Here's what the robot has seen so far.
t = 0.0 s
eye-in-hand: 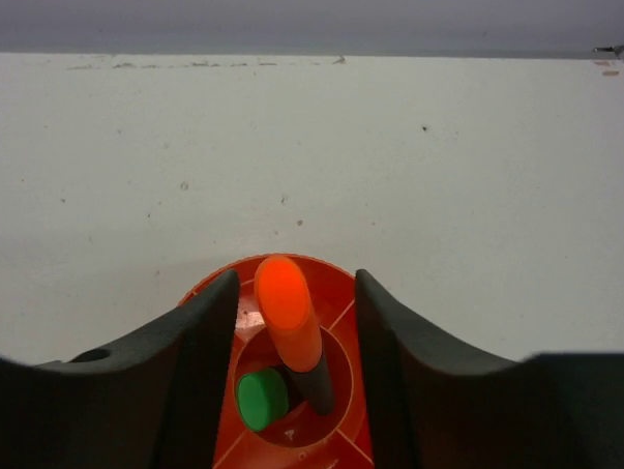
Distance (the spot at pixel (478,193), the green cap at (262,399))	13.1 inches
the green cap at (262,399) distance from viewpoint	7.2 inches
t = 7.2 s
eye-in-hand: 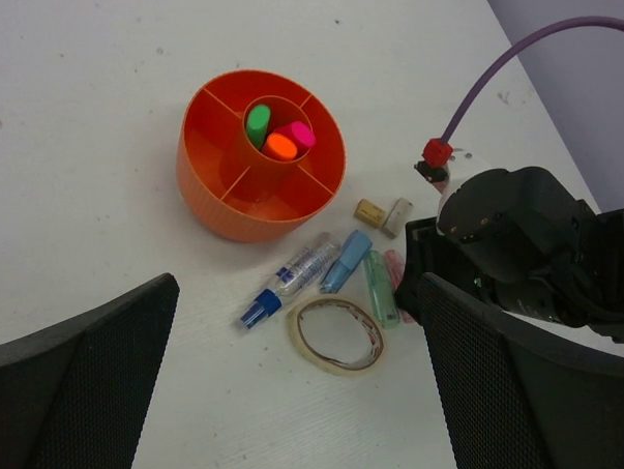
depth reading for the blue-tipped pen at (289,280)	15.7 inches
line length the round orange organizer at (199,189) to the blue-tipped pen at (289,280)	5.0 inches
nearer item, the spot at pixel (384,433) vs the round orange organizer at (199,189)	the round orange organizer at (199,189)
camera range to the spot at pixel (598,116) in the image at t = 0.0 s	20.3 inches
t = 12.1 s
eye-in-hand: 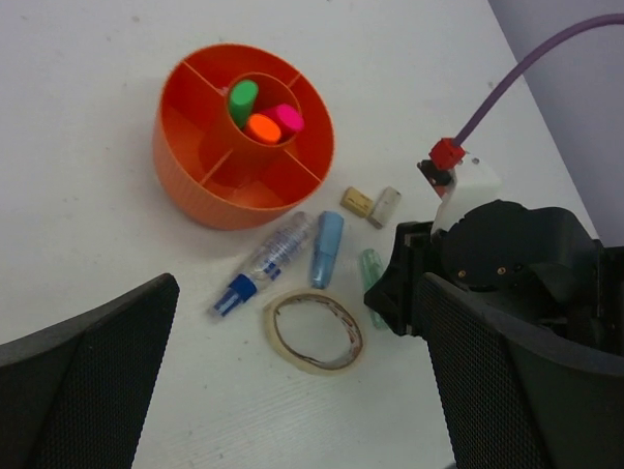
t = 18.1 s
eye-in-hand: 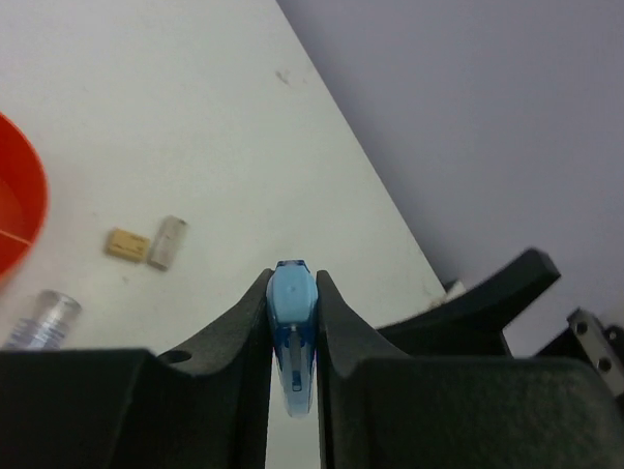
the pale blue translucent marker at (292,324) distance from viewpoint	4.6 inches
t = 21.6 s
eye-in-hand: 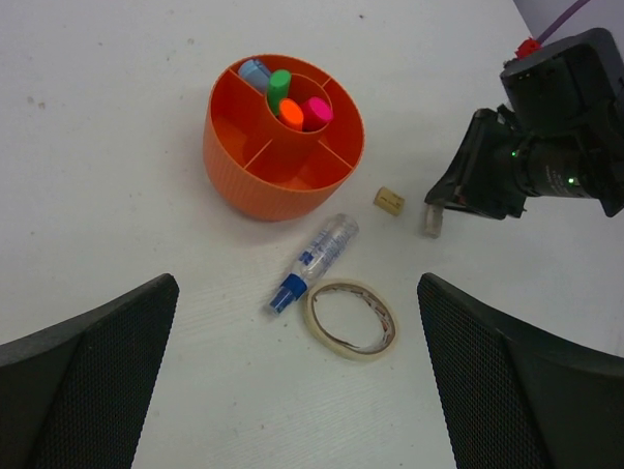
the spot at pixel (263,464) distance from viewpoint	13.7 inches
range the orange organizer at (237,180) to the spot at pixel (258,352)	6.3 inches
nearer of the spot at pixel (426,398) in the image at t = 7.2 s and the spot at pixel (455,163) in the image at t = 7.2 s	the spot at pixel (455,163) in the image at t = 7.2 s
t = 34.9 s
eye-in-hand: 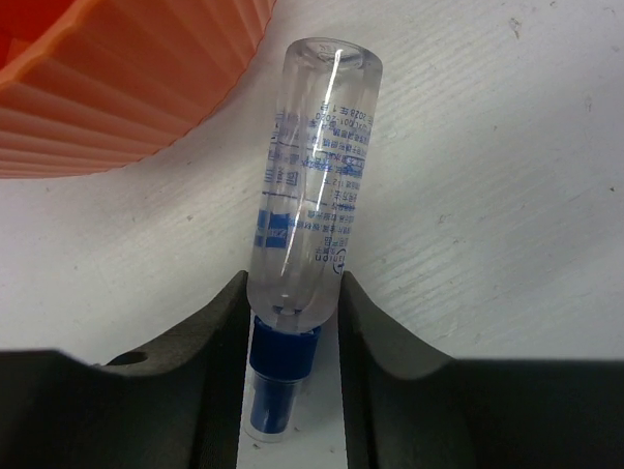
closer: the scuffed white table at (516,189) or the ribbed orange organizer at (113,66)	the ribbed orange organizer
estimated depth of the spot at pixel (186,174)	6.0 inches
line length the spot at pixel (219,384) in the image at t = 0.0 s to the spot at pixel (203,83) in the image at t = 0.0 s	14.5 inches
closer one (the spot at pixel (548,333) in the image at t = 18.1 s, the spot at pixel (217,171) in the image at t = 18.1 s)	the spot at pixel (217,171) in the image at t = 18.1 s
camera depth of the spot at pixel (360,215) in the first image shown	15.1 inches
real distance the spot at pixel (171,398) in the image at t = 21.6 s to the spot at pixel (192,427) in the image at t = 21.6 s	1.2 inches
